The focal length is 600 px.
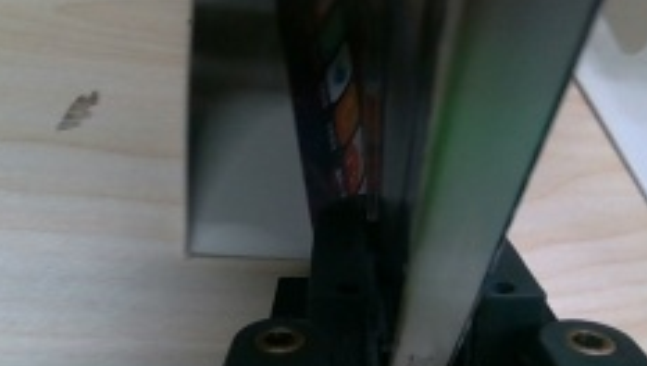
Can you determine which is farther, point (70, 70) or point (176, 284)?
point (70, 70)

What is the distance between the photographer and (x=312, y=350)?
70 mm

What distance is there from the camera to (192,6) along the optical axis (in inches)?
7.56

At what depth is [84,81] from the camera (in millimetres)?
163

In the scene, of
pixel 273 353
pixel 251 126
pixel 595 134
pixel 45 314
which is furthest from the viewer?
pixel 595 134

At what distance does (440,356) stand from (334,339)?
0.57 inches

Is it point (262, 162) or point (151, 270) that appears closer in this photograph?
point (151, 270)

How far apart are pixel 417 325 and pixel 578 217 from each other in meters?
0.13

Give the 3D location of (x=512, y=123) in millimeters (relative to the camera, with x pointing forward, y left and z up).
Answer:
(45, -14, 4)

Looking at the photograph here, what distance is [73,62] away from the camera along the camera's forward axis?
0.17 meters

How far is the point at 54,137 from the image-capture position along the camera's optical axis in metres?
0.15

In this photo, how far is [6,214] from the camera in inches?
5.32

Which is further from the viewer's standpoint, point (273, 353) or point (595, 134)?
point (595, 134)

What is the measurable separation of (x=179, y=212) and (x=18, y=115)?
4.7 cm

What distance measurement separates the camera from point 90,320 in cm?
12.5

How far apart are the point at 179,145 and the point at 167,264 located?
3.5 cm

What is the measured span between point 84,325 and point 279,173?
2.41 inches

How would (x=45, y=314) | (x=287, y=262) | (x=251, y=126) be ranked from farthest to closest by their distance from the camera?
(x=251, y=126) → (x=287, y=262) → (x=45, y=314)

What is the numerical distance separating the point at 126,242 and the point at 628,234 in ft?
0.47

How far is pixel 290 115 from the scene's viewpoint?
17.4 centimetres

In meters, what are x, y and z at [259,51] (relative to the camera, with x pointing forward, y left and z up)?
(0.187, 0.019, 0.040)

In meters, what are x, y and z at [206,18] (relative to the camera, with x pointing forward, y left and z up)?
(0.190, 0.036, 0.051)

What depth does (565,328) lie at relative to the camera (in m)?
0.07
